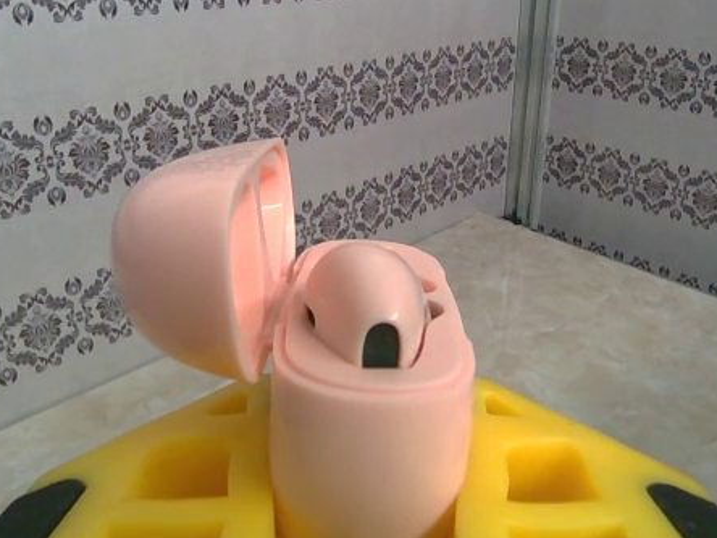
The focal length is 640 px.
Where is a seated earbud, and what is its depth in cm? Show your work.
Position in the image: (364, 294)
Endpoints: (365, 243), (365, 367)
Span in pixels = 367 - 243 = 124 px
Actual span ≈ 1.3 cm
Depth = focal length × actual span / span in pixels = 640 × 1.3 / 124 = 6.7 cm
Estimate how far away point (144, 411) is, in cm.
51.0
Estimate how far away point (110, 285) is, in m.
0.527
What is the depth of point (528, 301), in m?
0.663
